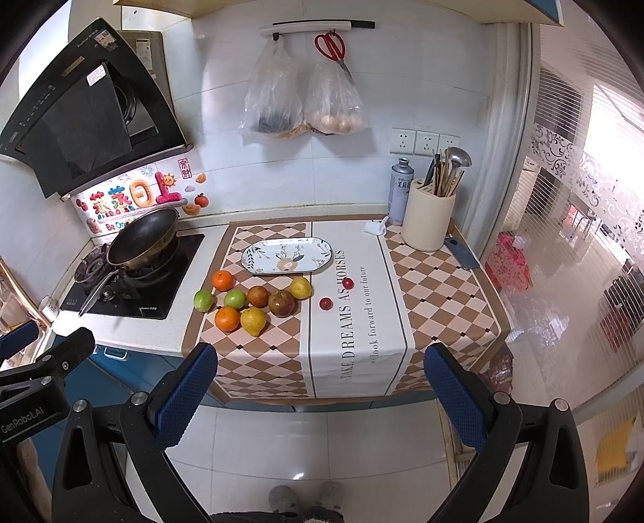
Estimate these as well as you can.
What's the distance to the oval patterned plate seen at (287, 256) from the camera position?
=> around 77.4 centimetres
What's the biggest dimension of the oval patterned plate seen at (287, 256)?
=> around 28.5 centimetres
